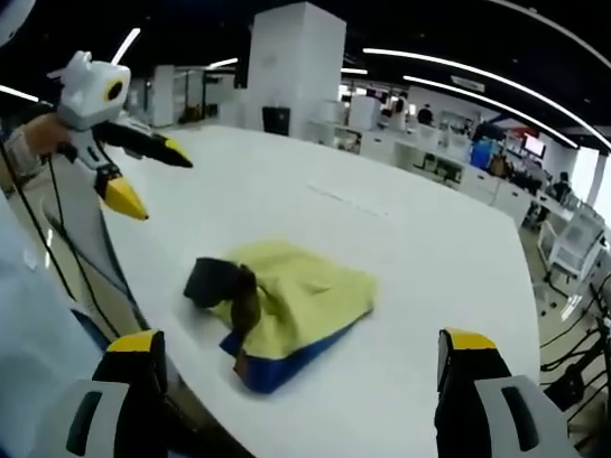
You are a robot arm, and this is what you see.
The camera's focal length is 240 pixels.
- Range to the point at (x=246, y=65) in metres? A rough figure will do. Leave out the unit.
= 3.0
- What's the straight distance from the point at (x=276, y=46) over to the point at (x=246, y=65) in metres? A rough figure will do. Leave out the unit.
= 0.7
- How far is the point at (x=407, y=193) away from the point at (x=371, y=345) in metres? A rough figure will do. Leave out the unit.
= 0.7
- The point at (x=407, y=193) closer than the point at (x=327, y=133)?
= yes
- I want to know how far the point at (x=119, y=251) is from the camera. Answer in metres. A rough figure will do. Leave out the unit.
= 0.4
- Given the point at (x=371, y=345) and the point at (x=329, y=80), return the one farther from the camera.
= point at (x=329, y=80)
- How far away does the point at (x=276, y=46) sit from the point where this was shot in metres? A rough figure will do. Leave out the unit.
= 2.6
